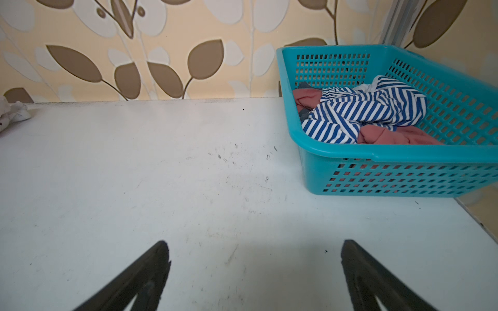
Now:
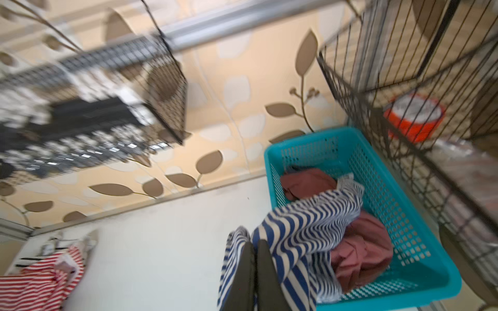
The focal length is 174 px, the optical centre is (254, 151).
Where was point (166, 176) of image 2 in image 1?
[149, 64]
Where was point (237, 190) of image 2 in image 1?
[231, 102]
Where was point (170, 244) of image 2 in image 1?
[126, 131]
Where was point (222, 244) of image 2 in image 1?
[196, 139]
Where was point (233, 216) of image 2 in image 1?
[219, 120]
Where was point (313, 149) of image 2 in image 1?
[336, 67]
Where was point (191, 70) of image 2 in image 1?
out of view
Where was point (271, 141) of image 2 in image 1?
[287, 45]
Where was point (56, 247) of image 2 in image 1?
out of view
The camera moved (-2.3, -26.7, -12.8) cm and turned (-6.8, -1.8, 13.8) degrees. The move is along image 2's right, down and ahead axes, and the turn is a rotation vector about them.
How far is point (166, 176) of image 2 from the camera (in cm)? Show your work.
Same point in image 1: (149, 64)
Lens distortion: small, but non-square pixels can throw off triangulation
Depth ≈ 56.0 cm
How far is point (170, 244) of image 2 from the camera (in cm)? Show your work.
Same point in image 1: (126, 131)
Lens distortion: small, but non-square pixels can throw off triangulation
Depth ≈ 49.5 cm
